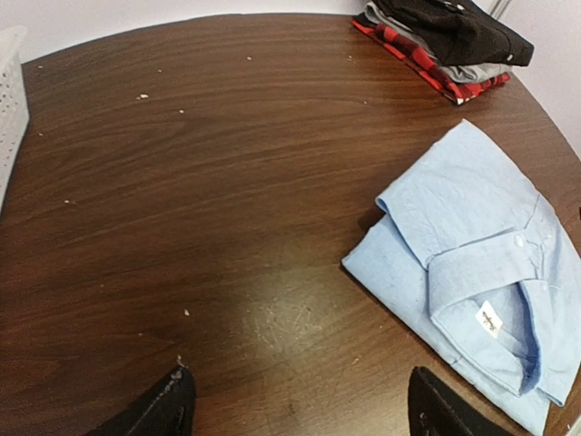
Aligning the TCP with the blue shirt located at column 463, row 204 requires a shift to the right.
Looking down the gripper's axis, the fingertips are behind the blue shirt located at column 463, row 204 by 171mm.
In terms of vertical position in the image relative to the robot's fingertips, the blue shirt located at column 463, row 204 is further up.
